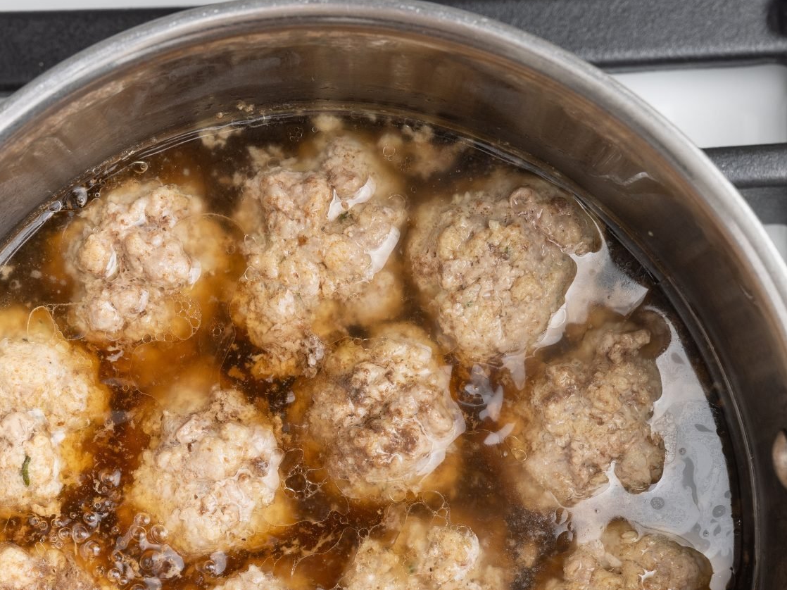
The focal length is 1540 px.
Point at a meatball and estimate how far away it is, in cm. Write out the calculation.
Pixel: (316, 250)
Endpoints: (275, 377), (354, 137)
Span in pixels = √((354 - 275)² + (377 - 137)²) = 253 px
Actual span ≈ 4.2 cm
Distance = focal length × actual span / span in pixels = 1540 × 4.2 / 253 = 25.6 cm
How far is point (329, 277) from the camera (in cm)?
25.6
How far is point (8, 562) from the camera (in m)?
0.253
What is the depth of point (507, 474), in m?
0.258
